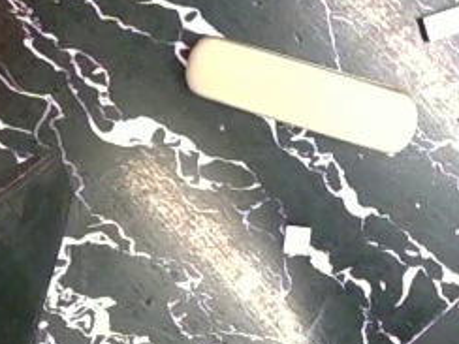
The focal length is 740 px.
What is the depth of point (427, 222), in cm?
37.5
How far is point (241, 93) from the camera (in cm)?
32.4
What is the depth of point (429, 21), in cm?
36.6
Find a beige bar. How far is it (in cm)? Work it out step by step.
Pixel: (300, 94)
Edge pixels: (186, 60), (417, 129)
Size in pixels = sqrt((417 - 186)^2 + (129 - 60)^2) = 241 px
Real size: about 10.6 cm
Distance from the camera = focal length * real size / size in pixels = 740 * 10.6 / 241 = 32.5 cm
